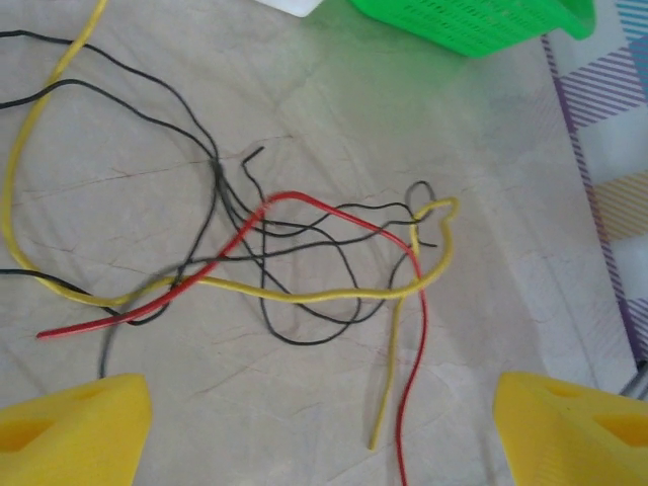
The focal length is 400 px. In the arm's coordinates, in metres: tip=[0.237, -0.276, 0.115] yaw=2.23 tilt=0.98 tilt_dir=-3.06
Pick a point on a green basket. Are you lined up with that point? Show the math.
Green basket: at (473, 27)
Where the gripper would land if it went straight down: (174, 387)
Gap right in the image: about 0.190 m
Gap up in the image: about 0.266 m
Image right, in the arm's axes = (cos(yaw), sin(yaw)) = (cos(2.23), sin(2.23)) = (-0.612, 0.790)
Image up, in the arm's axes = (-sin(yaw), cos(yaw)) = (-0.790, -0.612)
Move = gap right * image right + gap up * image up = 0.190 * (-0.612, 0.790) + 0.266 * (-0.790, -0.612) = (-0.326, -0.013) m
Goal = tip + move = (0.237, -0.276) + (-0.326, -0.013) = (-0.089, -0.289) m
Distance to move = sqrt((-0.326)^2 + (-0.013)^2) = 0.326 m
Lined up (within 0.02 m)? 0.326 >= 0.02, so no
